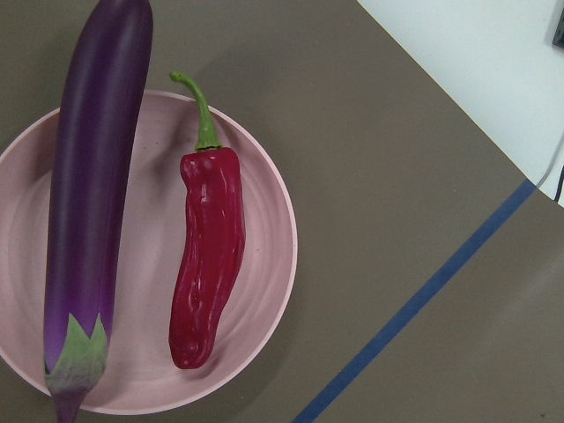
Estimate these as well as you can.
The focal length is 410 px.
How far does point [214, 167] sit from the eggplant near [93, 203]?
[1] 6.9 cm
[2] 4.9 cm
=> 1
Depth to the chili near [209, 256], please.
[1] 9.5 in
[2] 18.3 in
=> 1
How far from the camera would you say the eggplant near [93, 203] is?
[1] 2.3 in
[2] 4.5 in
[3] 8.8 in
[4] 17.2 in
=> 3
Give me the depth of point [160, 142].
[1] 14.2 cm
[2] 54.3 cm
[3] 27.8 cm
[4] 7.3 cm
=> 3
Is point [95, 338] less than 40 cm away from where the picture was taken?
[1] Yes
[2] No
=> 1
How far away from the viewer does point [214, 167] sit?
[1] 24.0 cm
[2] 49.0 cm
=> 1
